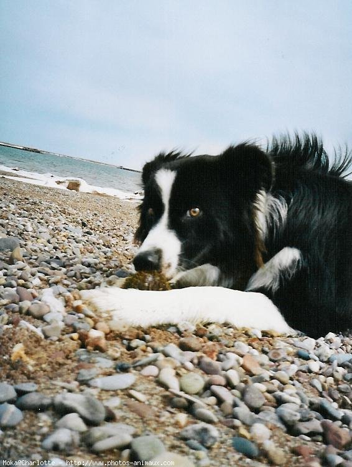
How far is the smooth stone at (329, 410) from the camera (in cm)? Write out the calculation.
Edge pixels: (319, 401), (341, 418)
Actual size ~ 2.3 cm
Size in pixels = sqrt((341 - 319)**2 + (418 - 401)**2) = 28 px
Focal length ~ 470 px
Depth = focal length * actual size / size in pixels = 470 * 2.3 / 28 = 38.6 cm
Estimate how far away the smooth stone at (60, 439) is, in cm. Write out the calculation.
Edge pixels: (43, 441), (79, 440)
Actual size ~ 2.2 cm
Size in pixels = sqrt((79 - 43)**2 + (441 - 440)**2) = 36 px
Depth = focal length * actual size / size in pixels = 470 * 2.2 / 36 = 28.7 cm
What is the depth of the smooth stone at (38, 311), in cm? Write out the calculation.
Edge pixels: (27, 310), (49, 310)
Actual size ~ 2.2 cm
Size in pixels = 49 - 27 = 22 px
Depth = focal length * actual size / size in pixels = 470 * 2.2 / 22 = 47.0 cm
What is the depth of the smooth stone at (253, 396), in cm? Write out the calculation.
Edge pixels: (244, 388), (262, 406)
Actual size ~ 2.1 cm
Size in pixels = sqrt((262 - 244)**2 + (406 - 388)**2) = 25 px
Depth = focal length * actual size / size in pixels = 470 * 2.1 / 25 = 39.5 cm
